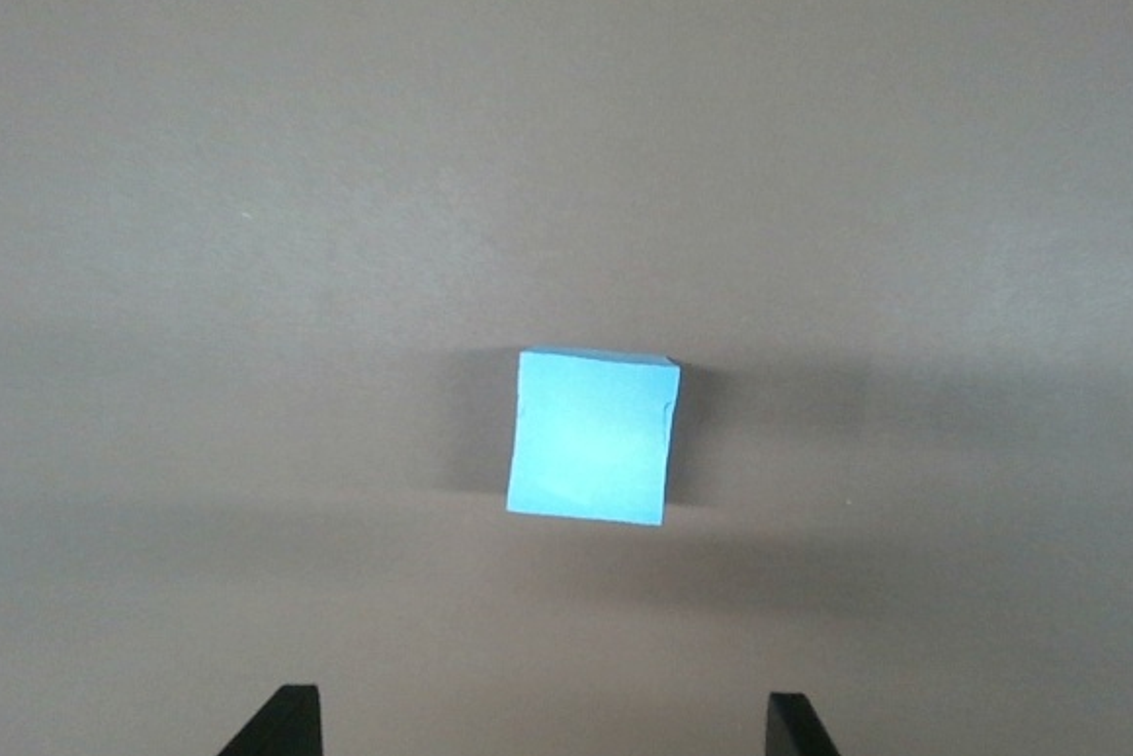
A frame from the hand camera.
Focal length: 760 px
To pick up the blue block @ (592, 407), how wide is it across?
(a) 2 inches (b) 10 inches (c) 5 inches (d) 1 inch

a

